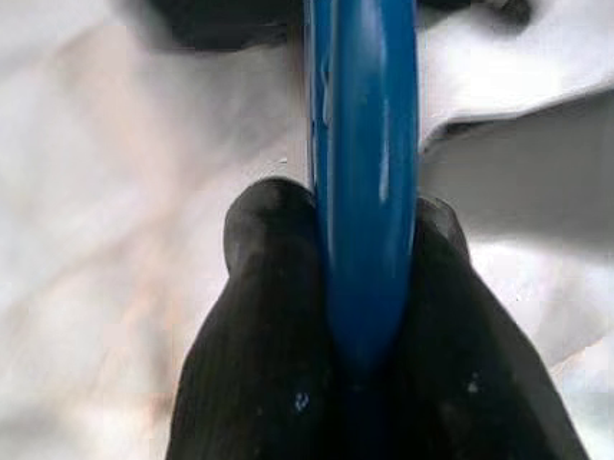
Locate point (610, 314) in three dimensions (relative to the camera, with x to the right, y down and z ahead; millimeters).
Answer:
(414, 115, 821)

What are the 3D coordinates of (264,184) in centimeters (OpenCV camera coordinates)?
(-0.7, -0.7, 9.1)

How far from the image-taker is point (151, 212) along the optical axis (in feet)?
2.44

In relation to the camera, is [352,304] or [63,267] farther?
[63,267]

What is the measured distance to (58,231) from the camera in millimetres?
750

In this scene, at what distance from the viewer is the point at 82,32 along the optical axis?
2.374 feet

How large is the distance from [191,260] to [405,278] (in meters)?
0.71

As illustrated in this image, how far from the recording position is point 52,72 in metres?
0.73

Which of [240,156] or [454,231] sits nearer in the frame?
[454,231]

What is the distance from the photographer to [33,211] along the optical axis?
74.8 centimetres

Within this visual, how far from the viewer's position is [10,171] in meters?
0.75

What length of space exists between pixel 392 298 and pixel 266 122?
0.69 meters

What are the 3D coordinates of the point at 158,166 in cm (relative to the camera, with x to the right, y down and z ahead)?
(-18.9, -8.0, 73.5)

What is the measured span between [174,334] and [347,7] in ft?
2.46

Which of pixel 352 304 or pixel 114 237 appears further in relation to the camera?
pixel 114 237

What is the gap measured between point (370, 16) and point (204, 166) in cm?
68.9

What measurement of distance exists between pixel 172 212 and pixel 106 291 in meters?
0.14

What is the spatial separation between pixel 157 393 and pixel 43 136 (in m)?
0.37

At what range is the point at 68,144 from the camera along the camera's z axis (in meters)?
0.74

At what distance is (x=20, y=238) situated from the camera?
754 mm

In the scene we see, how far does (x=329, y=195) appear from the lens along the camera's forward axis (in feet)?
0.21
